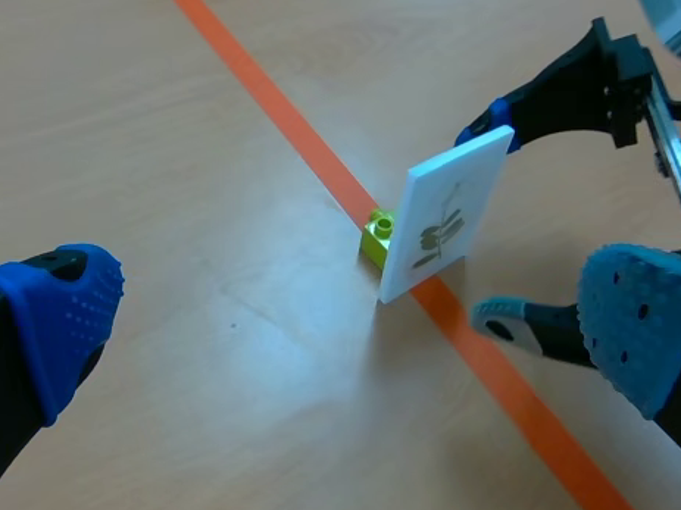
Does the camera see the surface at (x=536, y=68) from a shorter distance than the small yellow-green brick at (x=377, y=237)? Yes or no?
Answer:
no
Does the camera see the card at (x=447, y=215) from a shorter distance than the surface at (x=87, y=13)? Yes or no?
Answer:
yes
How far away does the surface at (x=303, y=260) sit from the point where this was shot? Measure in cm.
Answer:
About 31.0 centimeters from the camera.
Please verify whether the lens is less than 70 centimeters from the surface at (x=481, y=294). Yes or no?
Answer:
yes
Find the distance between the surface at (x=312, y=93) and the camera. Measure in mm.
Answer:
About 376 millimeters from the camera.
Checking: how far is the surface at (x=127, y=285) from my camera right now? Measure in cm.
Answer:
29.1 centimeters.
